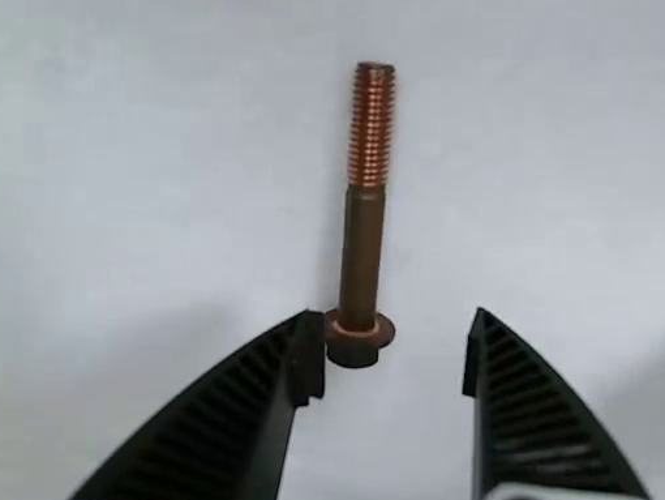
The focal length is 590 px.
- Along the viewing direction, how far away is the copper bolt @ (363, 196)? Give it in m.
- 0.136 m
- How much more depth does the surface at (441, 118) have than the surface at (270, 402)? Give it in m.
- 0.036 m
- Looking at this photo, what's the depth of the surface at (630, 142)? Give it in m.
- 0.148 m
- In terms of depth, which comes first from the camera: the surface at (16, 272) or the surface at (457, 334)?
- The surface at (16, 272)
